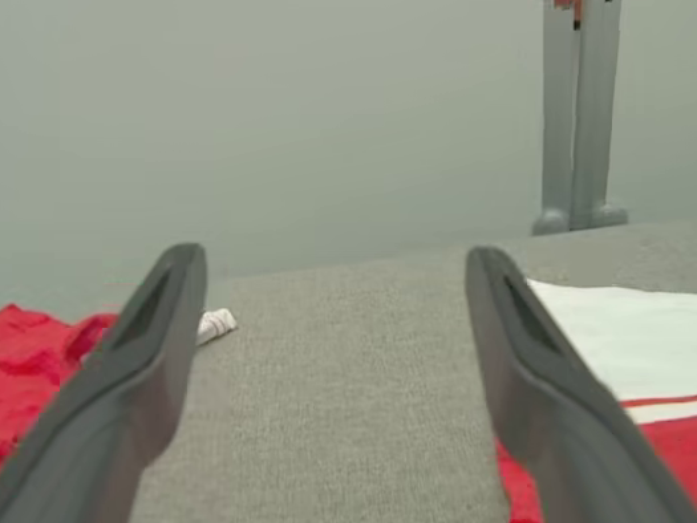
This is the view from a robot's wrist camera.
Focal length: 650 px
[request] Quick one: depth of the point at (110, 23)? Use mm. Return JSON.
[reply] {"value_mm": 649}
[request] Give me the depth of the point at (560, 507). Use mm. Return JSON.
[reply] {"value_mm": 79}
[request] Is the point at (456, 202) nearer than 500 mm to the camera or not? Return JSON.
[reply] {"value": false}
